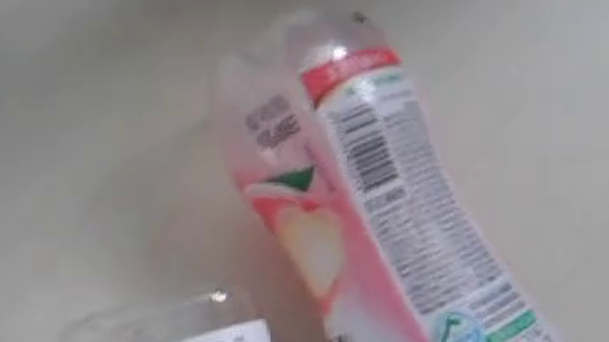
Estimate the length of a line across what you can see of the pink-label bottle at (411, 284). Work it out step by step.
Physical span ≈ 5.3 cm
Edges: (328, 333), (485, 241)
Span in pixels = √((485 − 328)² + (333 − 241)²) = 182 px
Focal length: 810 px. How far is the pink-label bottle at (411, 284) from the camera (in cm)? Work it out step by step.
Depth = focal length × physical span / span in pixels = 810 × 5.3 / 182 = 23.6 cm
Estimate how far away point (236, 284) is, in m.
0.29
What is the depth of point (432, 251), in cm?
23.0
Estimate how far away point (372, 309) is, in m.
0.23
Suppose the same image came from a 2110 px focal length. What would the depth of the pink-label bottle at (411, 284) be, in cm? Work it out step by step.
Depth = focal length × physical span / span in pixels = 2110 × 5.3 / 182 = 61.4 cm
